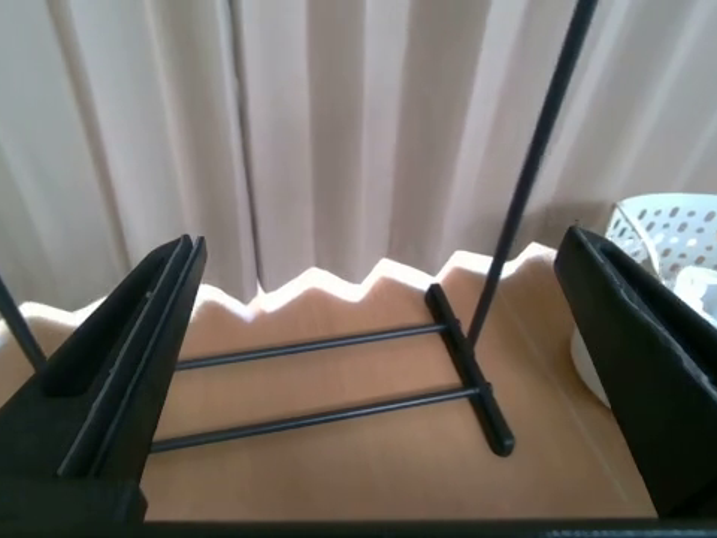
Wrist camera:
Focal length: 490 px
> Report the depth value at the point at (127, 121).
Along the camera's viewing axis, the point at (127, 121) is 0.752 meters out.
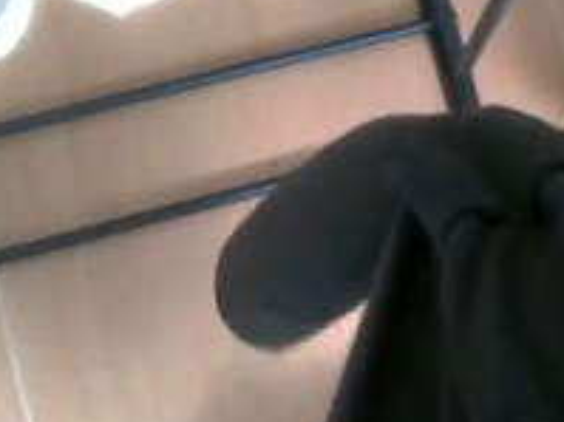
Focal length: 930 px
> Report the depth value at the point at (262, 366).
Along the camera's viewing axis, the point at (262, 366) is 1.227 meters out.
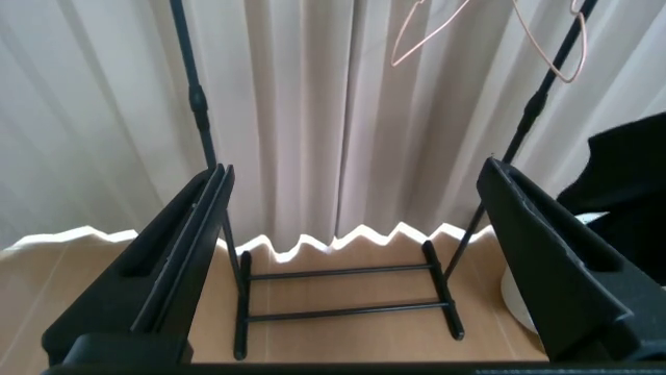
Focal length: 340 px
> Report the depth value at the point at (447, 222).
Along the camera's viewing axis, the point at (447, 222) is 1.512 meters out.
